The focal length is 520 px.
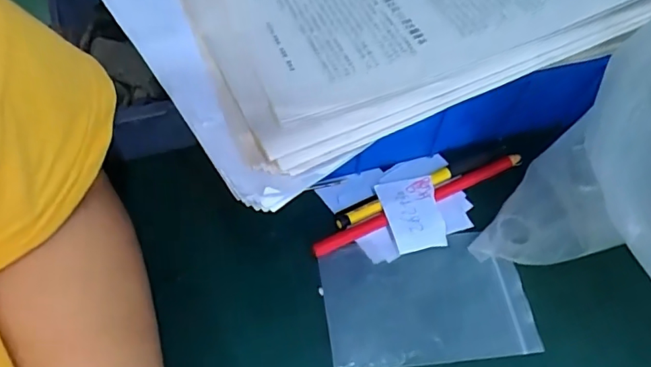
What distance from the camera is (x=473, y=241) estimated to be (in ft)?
1.111

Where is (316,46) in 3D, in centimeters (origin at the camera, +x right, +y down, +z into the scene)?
(-0.5, -7.8, 29.1)

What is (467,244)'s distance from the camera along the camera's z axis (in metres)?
0.341

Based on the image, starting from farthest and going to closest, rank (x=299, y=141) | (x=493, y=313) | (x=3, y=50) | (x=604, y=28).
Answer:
(x=493, y=313), (x=604, y=28), (x=299, y=141), (x=3, y=50)

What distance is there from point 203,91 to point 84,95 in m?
0.066

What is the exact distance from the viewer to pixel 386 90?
0.844 ft

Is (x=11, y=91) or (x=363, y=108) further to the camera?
(x=363, y=108)

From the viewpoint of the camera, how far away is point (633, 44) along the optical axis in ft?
0.813

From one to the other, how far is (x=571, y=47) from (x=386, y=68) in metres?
0.096

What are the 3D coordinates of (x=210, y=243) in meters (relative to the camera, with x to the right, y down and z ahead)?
(-0.075, 0.039, 0.334)

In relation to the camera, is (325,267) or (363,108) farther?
(325,267)

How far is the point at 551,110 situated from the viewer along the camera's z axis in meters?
0.366

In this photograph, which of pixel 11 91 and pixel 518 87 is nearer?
pixel 11 91

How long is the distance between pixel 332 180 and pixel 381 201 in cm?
3.8

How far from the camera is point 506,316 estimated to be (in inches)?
12.38

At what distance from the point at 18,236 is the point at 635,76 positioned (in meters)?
0.289

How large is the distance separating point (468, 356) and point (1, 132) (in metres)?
0.264

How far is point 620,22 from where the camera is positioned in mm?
271

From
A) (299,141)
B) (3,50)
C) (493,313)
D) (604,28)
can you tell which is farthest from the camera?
(493,313)

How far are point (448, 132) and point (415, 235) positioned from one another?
75mm

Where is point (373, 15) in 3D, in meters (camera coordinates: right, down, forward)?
(0.027, -0.096, 0.295)

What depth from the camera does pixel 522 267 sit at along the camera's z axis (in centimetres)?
32.9

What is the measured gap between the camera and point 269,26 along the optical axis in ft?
1.020
